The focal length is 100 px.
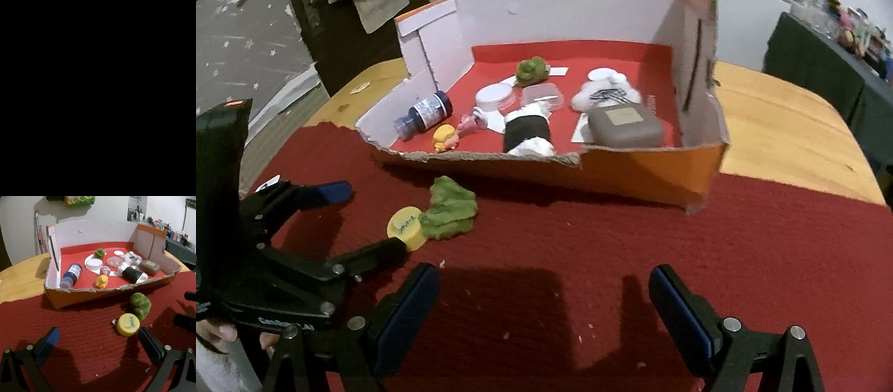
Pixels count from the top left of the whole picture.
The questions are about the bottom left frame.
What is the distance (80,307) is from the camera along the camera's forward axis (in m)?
0.151

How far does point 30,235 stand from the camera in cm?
85.0

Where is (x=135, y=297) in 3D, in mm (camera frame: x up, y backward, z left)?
(-4, -131, -55)

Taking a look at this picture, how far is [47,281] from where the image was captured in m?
0.119

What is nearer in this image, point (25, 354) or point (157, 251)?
point (25, 354)

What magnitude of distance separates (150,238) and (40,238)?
4.083 ft

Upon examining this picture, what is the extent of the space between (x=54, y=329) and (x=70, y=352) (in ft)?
0.129

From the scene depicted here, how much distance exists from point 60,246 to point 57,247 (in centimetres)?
1.2

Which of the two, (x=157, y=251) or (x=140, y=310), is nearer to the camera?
(x=140, y=310)

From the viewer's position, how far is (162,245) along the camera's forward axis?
0.202 metres

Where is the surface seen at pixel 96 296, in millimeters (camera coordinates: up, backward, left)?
(-3, -129, 2)

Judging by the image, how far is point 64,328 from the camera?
127 mm

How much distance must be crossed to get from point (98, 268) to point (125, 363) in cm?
19.5

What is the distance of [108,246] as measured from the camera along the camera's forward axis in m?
0.302

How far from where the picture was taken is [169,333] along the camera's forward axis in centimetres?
11.5

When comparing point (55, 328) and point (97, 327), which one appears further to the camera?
point (97, 327)

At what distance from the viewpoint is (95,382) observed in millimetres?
77
